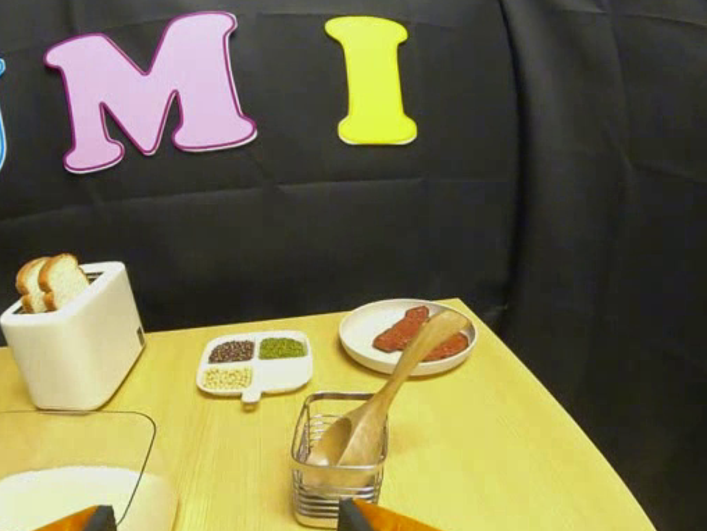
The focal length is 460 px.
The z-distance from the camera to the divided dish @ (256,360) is 24 inches.
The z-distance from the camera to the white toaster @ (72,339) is 18 inches.
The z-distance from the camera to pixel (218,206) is 31 inches.
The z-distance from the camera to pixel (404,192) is 36 inches.
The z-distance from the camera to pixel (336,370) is 24 inches.
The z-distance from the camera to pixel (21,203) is 26 inches.
